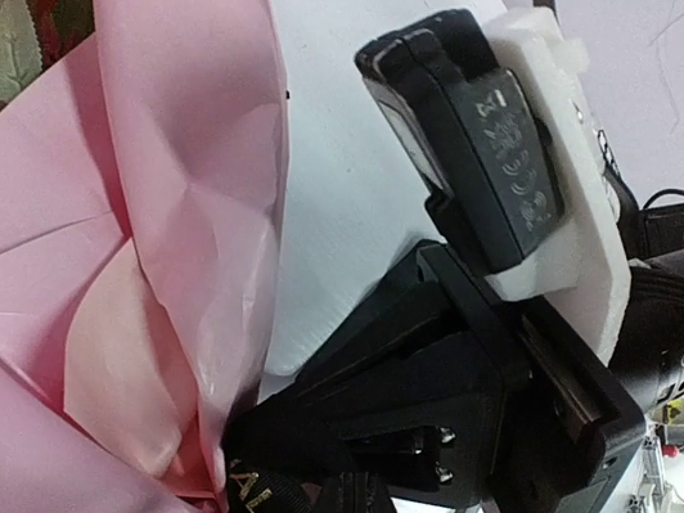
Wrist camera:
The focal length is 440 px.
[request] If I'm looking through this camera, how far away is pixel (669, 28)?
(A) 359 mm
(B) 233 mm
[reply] A
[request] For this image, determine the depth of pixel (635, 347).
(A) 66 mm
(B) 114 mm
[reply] B
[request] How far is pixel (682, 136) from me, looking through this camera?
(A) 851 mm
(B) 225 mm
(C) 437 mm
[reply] C
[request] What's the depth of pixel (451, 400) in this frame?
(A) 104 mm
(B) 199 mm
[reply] A
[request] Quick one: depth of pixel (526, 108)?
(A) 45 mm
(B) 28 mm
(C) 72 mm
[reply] C
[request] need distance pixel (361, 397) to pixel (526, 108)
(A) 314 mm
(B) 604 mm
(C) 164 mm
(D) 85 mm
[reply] D
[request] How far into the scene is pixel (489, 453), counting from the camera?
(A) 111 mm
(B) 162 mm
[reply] A
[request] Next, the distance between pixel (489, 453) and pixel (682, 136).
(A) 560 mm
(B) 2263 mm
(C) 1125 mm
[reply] A
